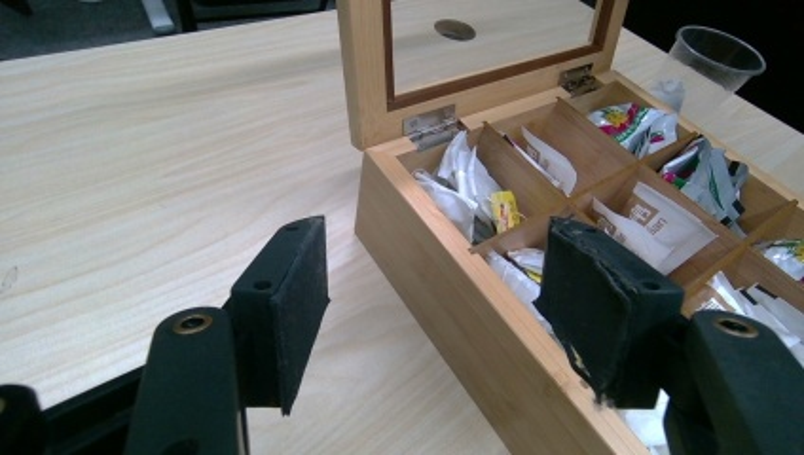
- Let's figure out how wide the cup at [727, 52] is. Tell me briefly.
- Roughly 5.7cm.
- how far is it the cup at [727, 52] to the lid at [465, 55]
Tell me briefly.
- Looks like 23.2cm.
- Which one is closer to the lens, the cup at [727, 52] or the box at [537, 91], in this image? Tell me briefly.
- Should be the box.
